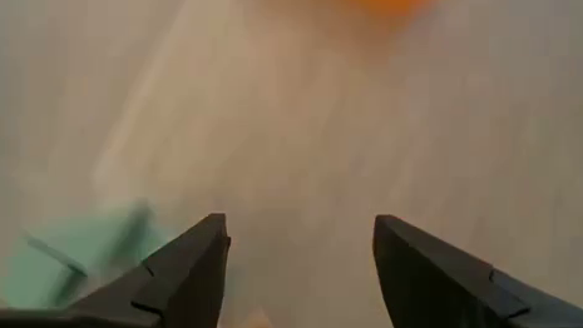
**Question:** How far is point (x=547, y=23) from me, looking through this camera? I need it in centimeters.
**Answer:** 29.7

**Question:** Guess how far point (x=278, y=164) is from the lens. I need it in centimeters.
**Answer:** 24.3

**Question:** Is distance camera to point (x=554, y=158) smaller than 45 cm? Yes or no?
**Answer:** Yes.

